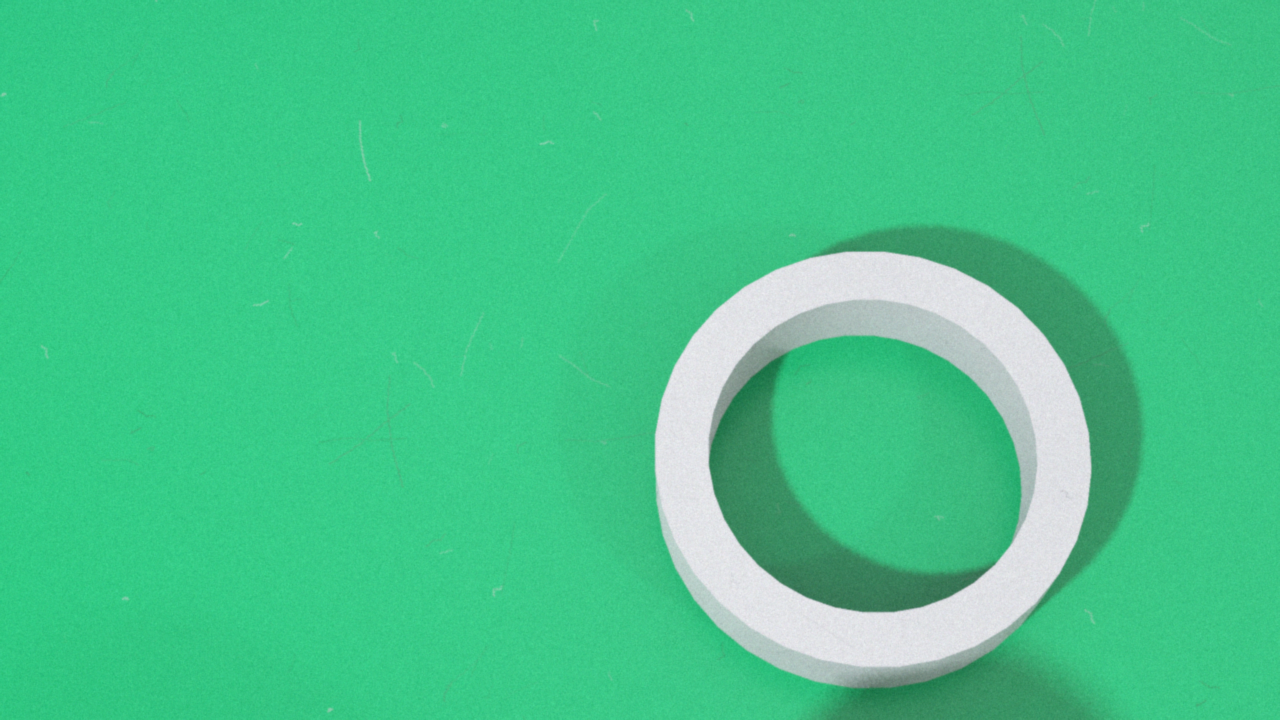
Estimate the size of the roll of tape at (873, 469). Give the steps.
Actual size ≈ 10.3 cm
Edges: (873, 252), (873, 687)
Size in pixels = 687 − 252 = 435 px
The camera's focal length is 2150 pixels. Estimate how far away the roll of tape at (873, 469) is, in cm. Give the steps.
Distance from the camera = focal length × actual size ÷ size in pixels = 2150 × 10.3 ÷ 435 = 50.9 cm
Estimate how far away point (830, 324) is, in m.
0.523
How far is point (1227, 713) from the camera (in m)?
0.498
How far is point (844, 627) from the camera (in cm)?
48.2
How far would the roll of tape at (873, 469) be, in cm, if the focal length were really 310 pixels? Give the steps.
Distance from the camera = focal length × actual size ÷ size in pixels = 310 × 10.3 ÷ 435 = 7.3 cm
